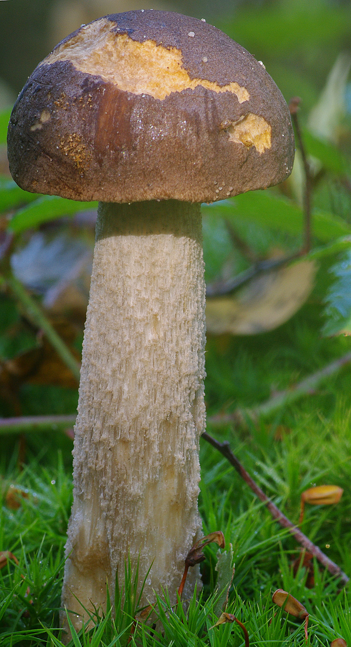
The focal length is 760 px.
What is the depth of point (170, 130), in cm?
14.2
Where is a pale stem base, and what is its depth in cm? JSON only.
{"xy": [139, 404], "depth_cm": 16.2}
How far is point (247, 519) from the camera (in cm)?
18.9
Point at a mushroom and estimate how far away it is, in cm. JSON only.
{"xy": [148, 263], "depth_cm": 15.9}
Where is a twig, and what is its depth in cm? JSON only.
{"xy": [307, 173], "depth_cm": 22.0}
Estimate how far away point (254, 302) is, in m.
0.295
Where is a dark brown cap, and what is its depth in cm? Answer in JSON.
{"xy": [149, 114], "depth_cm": 14.2}
